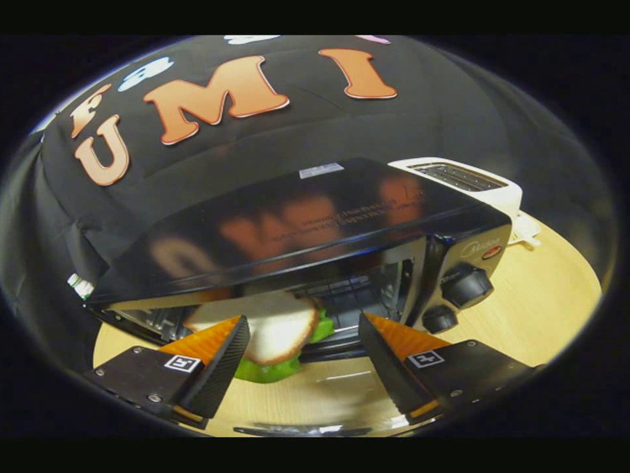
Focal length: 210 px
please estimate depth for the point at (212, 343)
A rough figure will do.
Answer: About 10 cm
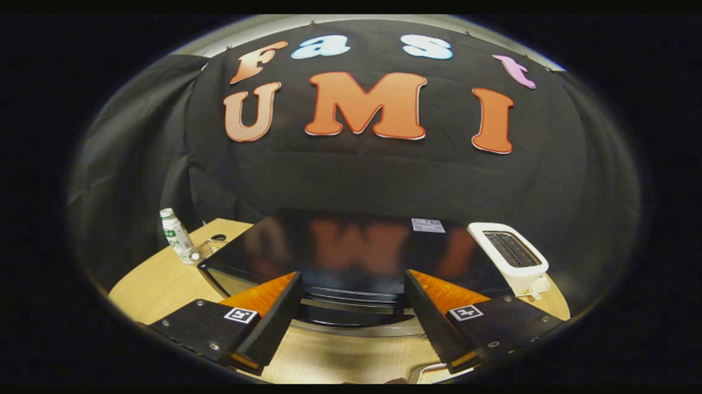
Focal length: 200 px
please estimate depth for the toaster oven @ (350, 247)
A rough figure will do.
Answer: About 25 cm
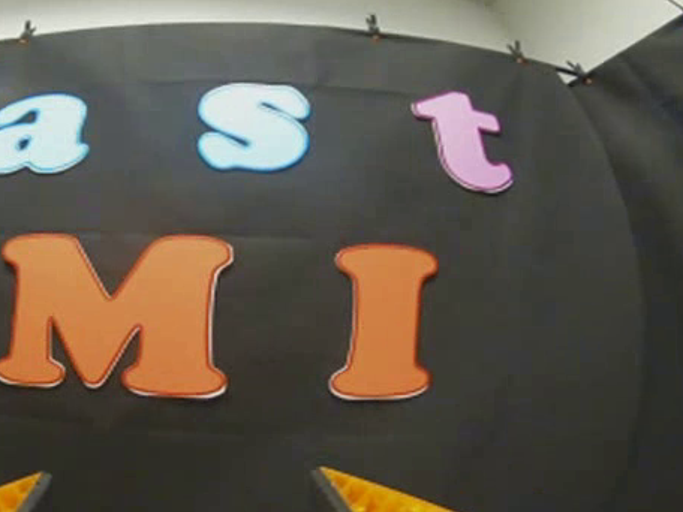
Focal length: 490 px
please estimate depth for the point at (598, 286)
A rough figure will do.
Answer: About 94 cm
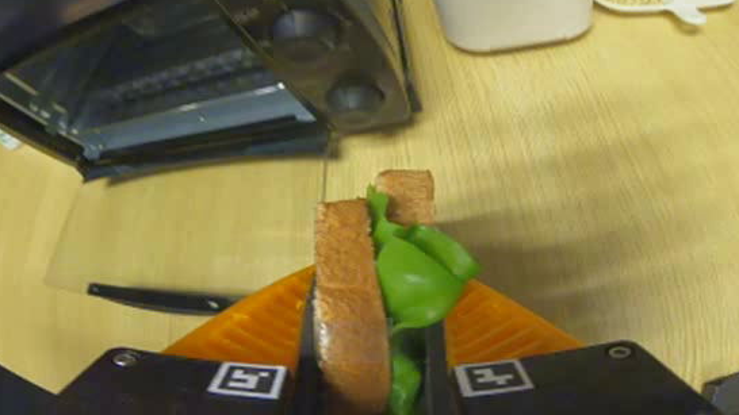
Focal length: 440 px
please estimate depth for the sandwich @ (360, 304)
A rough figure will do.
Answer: About 11 cm
